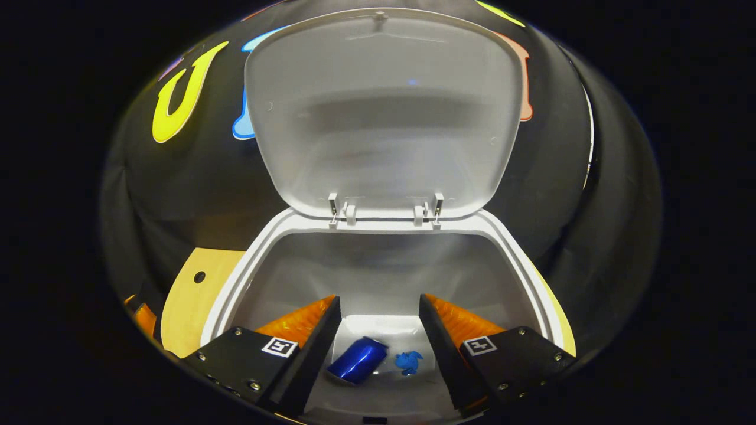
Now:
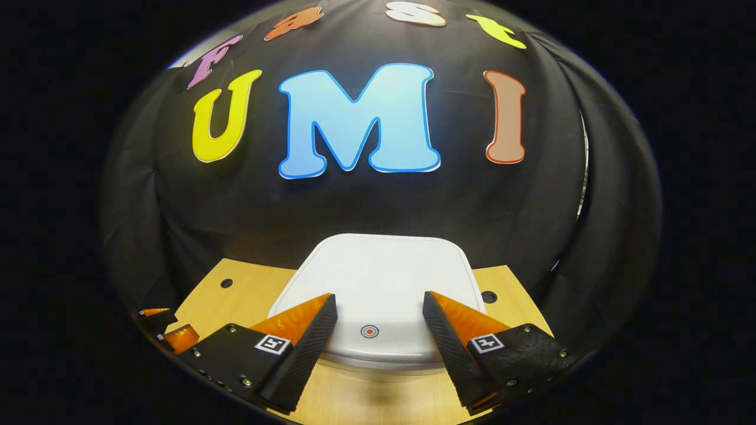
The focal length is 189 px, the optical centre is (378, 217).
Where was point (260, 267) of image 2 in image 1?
[231, 254]
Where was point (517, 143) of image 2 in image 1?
[525, 102]
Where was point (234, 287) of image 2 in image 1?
[207, 281]
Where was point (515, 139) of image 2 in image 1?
[523, 97]
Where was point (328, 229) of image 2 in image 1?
hidden
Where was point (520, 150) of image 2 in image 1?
[528, 109]
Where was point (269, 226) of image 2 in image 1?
[230, 205]
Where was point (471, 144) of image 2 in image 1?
hidden
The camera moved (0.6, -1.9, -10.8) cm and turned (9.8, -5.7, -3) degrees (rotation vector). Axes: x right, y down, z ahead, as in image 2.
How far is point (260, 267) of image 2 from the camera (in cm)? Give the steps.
Match in image 1: (231, 254)
Lens distortion: too large to triangulate
Estimated depth: about 61.5 cm
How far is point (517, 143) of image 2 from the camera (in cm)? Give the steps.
Match in image 1: (525, 102)
Lens distortion: too large to triangulate
Estimated depth: about 37.2 cm
